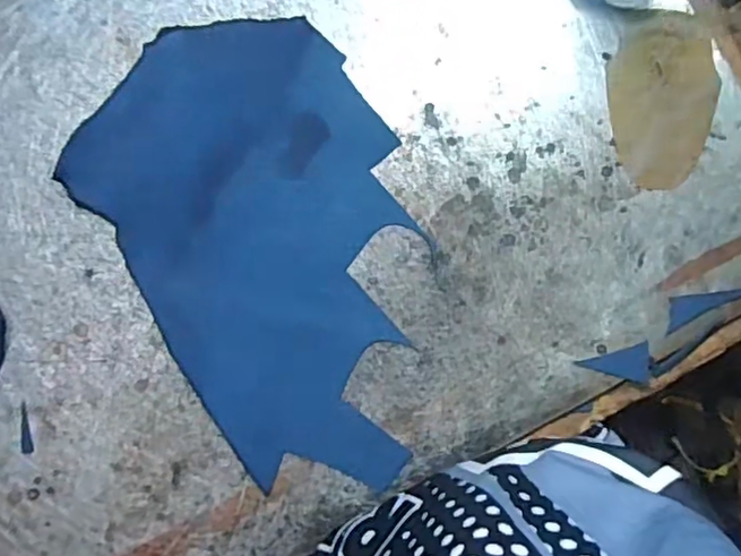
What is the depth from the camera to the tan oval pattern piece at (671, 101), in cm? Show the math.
Edge pixels: (663, 12), (663, 190)
Actual size across the view ≈ 14.3 cm
Size in pixels = 190 − 12 = 178 px
Focal length ≈ 650 px
Distance = focal length × actual size ÷ size in pixels = 650 × 14.3 ÷ 178 = 52.2 cm
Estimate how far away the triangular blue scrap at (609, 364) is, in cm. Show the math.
Edge pixels: (574, 364), (648, 342)
Actual size across the view ≈ 5.8 cm
Size in pixels = √((648 − 574)² + (364 − 342)²) = 77 px
Distance = focal length × actual size ÷ size in pixels = 650 × 5.8 ÷ 77 = 49.0 cm
